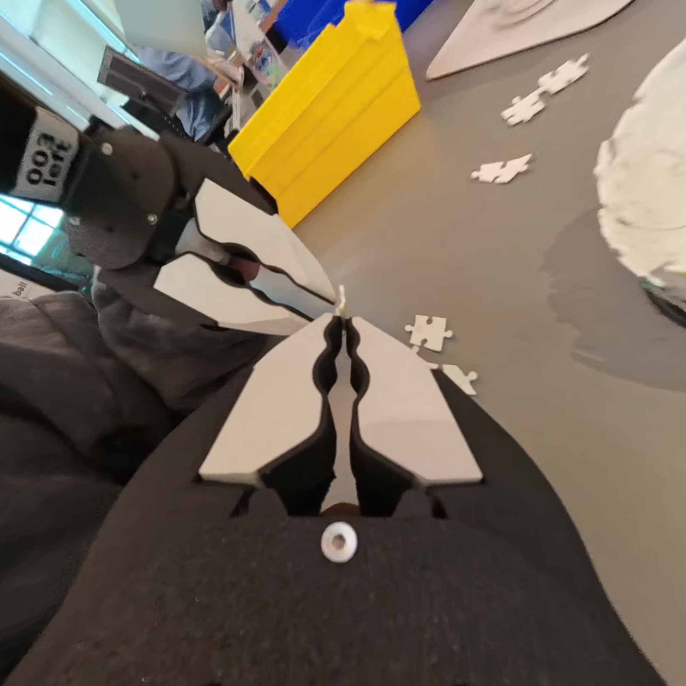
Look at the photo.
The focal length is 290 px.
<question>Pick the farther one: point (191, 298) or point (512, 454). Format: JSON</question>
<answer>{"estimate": "point (191, 298)"}</answer>
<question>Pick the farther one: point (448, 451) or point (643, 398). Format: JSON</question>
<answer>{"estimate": "point (643, 398)"}</answer>
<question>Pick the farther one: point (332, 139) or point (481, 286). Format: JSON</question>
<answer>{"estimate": "point (332, 139)"}</answer>
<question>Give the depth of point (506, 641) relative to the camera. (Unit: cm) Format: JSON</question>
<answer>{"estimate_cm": 4.0}</answer>
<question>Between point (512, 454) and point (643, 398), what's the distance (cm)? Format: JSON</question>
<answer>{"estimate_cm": 13.1}</answer>
